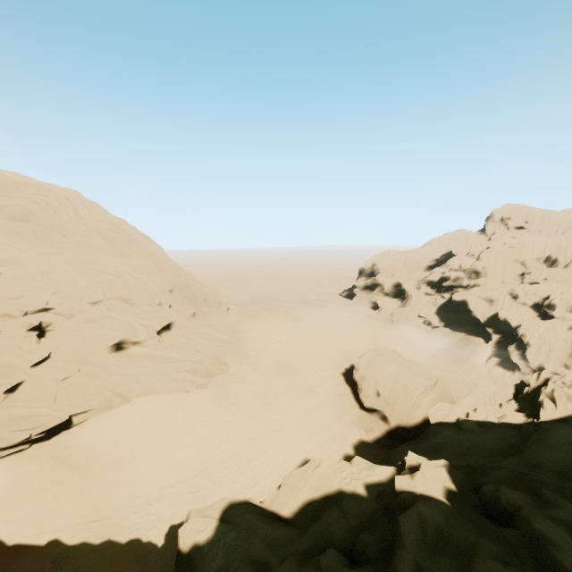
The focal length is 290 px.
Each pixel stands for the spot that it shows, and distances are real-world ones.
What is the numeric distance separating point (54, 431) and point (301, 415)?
18.4 m

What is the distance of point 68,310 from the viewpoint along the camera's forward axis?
68.6 feet

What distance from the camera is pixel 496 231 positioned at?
65.4m

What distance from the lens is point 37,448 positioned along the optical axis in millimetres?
17031

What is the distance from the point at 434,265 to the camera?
7594 cm

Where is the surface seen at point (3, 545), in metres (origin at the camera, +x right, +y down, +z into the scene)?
(-13.65, 12.53, 13.80)

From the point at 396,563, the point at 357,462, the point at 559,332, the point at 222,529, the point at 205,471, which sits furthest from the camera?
the point at 559,332

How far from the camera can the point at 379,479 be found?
8102mm

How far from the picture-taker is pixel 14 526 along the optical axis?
47.3 feet

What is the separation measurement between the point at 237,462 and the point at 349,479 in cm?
1668

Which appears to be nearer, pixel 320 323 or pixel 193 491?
pixel 193 491

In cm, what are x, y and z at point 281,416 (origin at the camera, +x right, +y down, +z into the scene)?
(-45, 1192, 2603)

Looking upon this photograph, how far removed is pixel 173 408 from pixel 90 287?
38.9 feet

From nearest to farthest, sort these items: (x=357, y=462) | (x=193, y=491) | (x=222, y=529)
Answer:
(x=222, y=529) → (x=357, y=462) → (x=193, y=491)

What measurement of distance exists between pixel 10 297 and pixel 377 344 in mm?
42180

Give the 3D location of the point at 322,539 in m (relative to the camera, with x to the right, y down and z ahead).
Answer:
(0.87, 6.08, 6.86)

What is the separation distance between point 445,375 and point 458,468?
35.1 m

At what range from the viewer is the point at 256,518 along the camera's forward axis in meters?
7.61

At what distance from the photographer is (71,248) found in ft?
84.1

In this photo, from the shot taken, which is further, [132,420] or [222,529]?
[132,420]

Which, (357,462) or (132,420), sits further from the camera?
(132,420)

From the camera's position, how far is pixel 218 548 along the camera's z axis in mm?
6855

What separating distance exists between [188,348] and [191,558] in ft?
78.5
